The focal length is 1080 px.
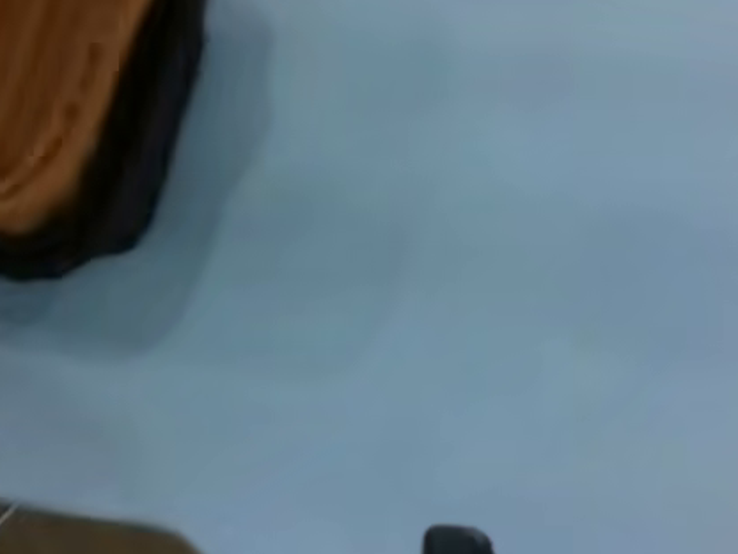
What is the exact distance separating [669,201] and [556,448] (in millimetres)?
124

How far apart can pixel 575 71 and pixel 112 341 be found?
247 millimetres

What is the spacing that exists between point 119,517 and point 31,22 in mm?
235

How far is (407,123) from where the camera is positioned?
1.664 feet

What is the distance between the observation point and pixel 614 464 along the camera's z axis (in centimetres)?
44.6

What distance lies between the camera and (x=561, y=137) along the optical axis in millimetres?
501

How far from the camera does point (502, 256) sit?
482mm

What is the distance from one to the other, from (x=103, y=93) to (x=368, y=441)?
7.13 inches

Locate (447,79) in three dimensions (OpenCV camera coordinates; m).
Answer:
(0.037, -0.093, 0.514)

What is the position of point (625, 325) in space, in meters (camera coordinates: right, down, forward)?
(0.110, 0.021, 0.467)

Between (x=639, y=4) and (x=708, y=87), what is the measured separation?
54 mm

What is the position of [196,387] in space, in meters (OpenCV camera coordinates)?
(-0.076, 0.049, 0.469)

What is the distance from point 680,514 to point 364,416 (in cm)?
13.3

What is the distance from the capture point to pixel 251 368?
0.47 m

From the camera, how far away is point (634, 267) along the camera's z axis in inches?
18.74

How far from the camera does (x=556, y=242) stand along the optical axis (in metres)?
0.48

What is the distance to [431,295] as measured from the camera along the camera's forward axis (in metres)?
0.48

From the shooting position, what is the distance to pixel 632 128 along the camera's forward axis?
500 millimetres
